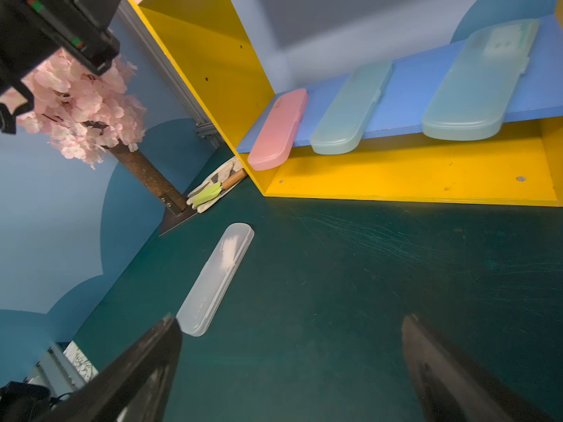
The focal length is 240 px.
What depth does the camera see the surface at (20, 170) at? Report lengths in millimetres.
approx. 550 mm
I want to know how far the surface at (384, 223) is from the camera. Report lengths in millimetres.
approx. 406 mm
Is the surface at (257, 393) nearer the camera than the surface at (163, 184), or is it the reverse?
the surface at (257, 393)
